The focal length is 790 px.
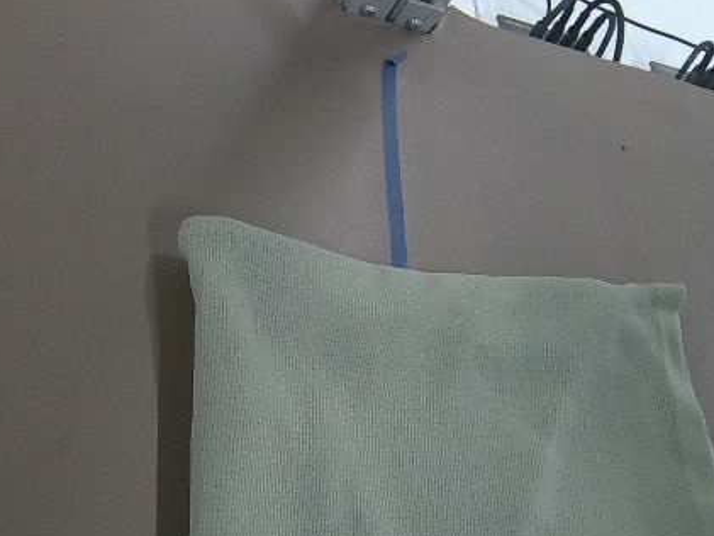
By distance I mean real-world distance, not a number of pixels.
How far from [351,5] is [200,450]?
0.298 metres

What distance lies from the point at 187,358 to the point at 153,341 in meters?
0.018

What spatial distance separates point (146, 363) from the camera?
36.1 cm

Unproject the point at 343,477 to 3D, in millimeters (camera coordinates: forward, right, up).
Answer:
(378, -6, -102)

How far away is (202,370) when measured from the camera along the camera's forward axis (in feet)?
1.204

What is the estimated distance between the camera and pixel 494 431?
42.8 cm

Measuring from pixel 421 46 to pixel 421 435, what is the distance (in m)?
0.260

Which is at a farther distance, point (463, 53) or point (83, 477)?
point (463, 53)

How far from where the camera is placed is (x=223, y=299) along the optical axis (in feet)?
1.262

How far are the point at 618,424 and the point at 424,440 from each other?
0.131 meters

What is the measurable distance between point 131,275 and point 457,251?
0.193m

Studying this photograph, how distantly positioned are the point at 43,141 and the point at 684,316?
1.336 feet

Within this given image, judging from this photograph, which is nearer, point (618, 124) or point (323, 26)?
point (323, 26)

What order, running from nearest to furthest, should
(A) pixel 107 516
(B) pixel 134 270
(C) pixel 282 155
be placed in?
(A) pixel 107 516 < (B) pixel 134 270 < (C) pixel 282 155

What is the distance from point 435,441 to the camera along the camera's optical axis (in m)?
0.409

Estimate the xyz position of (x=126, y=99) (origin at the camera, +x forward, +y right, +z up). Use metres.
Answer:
(0.416, -0.122, 0.089)

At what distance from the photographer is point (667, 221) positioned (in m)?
0.563

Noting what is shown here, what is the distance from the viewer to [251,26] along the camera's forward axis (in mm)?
474

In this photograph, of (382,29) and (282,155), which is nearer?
(282,155)

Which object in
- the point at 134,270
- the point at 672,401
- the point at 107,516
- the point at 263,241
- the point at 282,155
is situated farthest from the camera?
the point at 672,401

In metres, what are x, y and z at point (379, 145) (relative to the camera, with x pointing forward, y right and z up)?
(0.479, 0.013, 0.073)

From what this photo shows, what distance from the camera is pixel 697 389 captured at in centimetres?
50.8

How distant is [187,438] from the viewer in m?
0.355
